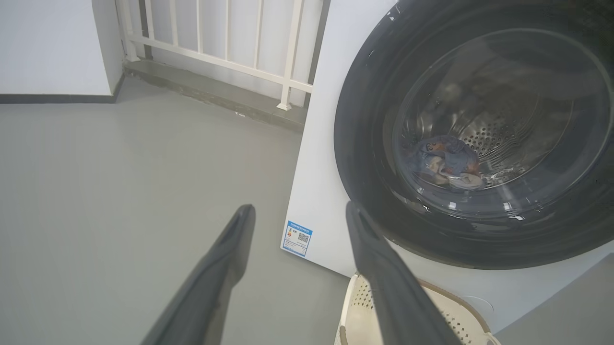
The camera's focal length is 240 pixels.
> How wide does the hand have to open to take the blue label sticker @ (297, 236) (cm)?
6.8 cm.
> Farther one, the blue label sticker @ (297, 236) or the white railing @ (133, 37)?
The white railing.
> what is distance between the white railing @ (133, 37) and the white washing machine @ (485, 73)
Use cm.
188.4 cm.
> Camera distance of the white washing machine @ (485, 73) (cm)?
34.4 cm.
